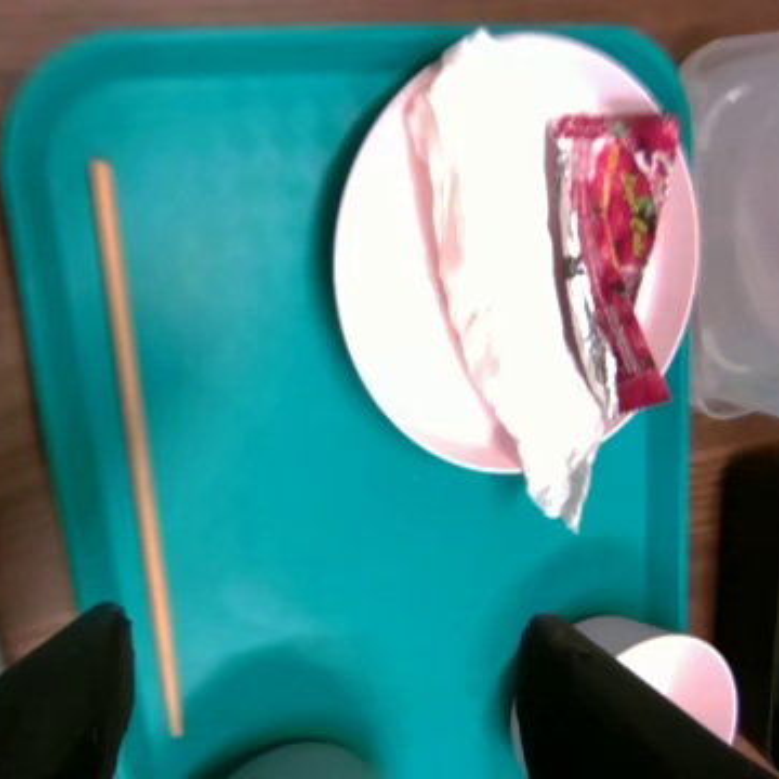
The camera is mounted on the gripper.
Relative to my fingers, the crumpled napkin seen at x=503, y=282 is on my right.
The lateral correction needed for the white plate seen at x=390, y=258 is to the right.
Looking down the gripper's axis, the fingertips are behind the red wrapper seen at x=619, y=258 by 24 cm.
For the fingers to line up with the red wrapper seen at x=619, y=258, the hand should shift 13 cm right.
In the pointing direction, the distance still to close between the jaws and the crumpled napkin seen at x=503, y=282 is 22 cm.
